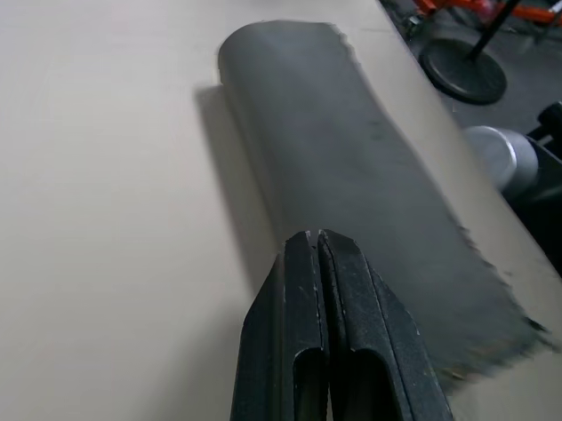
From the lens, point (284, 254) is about 8.1 centimetres away.
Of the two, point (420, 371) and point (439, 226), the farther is point (439, 226).
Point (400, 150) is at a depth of 12.8 centimetres.
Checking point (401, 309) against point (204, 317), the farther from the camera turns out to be point (204, 317).
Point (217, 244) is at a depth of 12.9 centimetres.
